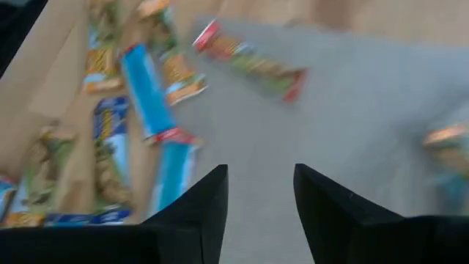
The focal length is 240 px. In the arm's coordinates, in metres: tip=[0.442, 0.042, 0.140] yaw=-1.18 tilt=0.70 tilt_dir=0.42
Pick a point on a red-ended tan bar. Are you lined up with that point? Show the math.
Red-ended tan bar: at (249, 60)
Spot straight below the gripper: (252, 196)
Error right in the image ~ -0.002 m
Error up in the image ~ 0.156 m
Image right, in the arm's axes = (cos(yaw), sin(yaw)) = (cos(-1.18), sin(-1.18)) = (0.381, -0.925)
Image up, in the arm's axes = (-sin(yaw), cos(yaw)) = (0.925, 0.381)
Move = error right * image right + error up * image up = -0.002 * (0.381, -0.925) + 0.156 * (0.925, 0.381) = (0.144, 0.061) m
Target = tip + move = (0.442, 0.042) + (0.144, 0.061) = (0.586, 0.103) m
Length of the move = sqrt(0.144**2 + 0.061**2) = 0.156 m
Lined up (within 0.02 m)? 0.156 >= 0.02, so no
